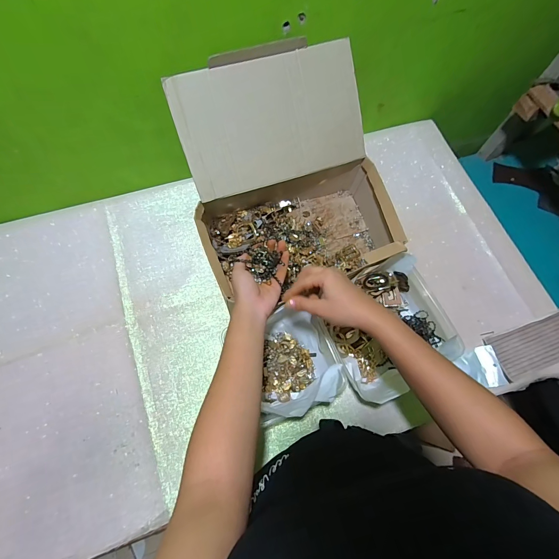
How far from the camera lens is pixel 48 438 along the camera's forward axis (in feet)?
1.630

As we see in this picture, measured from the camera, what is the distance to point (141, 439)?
0.500 metres

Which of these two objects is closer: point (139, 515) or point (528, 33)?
point (139, 515)

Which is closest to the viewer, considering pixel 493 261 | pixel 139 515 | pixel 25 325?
pixel 139 515

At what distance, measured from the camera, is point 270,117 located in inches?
20.84

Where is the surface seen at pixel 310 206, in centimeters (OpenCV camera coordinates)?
(6.5, -15.5, 66.7)

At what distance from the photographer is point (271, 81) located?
20.21 inches

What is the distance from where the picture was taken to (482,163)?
0.911 metres

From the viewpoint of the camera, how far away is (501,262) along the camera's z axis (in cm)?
62.4

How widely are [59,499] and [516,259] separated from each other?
0.902 metres

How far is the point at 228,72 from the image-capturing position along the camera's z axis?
492 mm

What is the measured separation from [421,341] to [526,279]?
410 millimetres

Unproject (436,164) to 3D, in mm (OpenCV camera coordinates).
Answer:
(357, -260, 708)

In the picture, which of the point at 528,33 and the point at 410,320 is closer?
the point at 410,320

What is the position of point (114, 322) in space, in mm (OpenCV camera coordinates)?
(-300, 79, 567)

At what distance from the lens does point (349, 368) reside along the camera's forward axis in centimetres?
53.6

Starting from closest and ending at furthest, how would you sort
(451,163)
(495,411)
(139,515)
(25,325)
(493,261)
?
(495,411) < (139,515) < (25,325) < (493,261) < (451,163)

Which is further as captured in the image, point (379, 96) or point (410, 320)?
point (379, 96)

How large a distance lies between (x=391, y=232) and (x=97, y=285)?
550mm

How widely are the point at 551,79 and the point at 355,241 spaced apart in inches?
22.25

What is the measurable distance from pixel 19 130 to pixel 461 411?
0.719 metres

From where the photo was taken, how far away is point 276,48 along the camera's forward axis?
0.489 m

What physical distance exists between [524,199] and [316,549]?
3.276 feet
